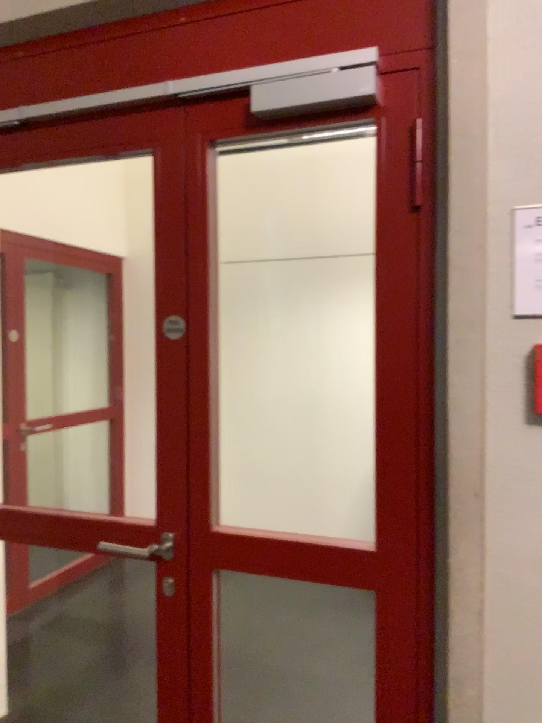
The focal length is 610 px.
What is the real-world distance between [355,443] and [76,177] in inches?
101

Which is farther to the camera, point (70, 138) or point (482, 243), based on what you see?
point (70, 138)

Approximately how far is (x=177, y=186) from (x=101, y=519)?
2.94 ft

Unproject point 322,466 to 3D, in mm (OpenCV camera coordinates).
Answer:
(359, 777, 4199)

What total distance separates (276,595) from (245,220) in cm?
253

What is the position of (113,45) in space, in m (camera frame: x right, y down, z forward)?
(-0.40, -0.79, 1.55)

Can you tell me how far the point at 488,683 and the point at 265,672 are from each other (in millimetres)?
1871

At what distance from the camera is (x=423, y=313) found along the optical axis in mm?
1278

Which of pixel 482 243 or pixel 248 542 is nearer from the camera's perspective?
pixel 482 243

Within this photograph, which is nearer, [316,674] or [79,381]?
[316,674]

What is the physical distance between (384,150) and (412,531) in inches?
32.6

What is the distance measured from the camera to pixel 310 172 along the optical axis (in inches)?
164

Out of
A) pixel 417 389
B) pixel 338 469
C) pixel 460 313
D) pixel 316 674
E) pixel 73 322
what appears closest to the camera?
pixel 460 313

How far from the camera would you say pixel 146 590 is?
3.77 m

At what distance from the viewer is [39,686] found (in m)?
2.71

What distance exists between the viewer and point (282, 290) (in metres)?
4.27

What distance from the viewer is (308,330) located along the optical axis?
4.22 m

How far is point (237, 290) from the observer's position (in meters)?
4.39

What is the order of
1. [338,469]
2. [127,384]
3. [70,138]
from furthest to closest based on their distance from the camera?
[127,384] > [338,469] > [70,138]

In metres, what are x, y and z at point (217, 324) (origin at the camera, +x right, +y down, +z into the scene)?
(-0.38, -0.21, 4.38)

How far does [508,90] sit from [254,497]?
3.57 m

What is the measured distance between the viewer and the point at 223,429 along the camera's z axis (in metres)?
4.40

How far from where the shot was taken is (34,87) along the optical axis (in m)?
1.63
